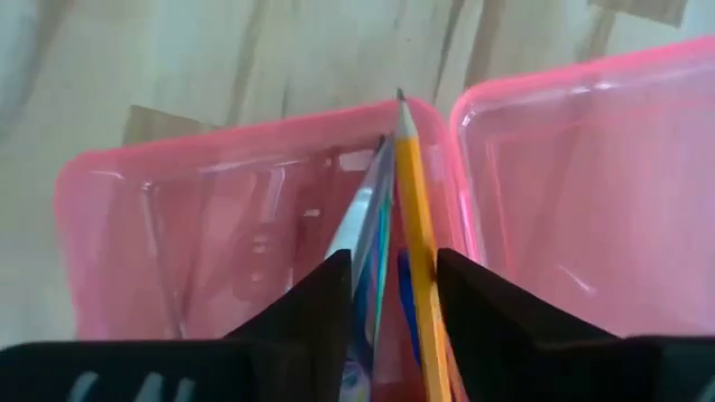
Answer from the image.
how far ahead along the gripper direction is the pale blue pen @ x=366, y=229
Around 0.008 m to go.
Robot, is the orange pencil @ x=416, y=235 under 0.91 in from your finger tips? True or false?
True.
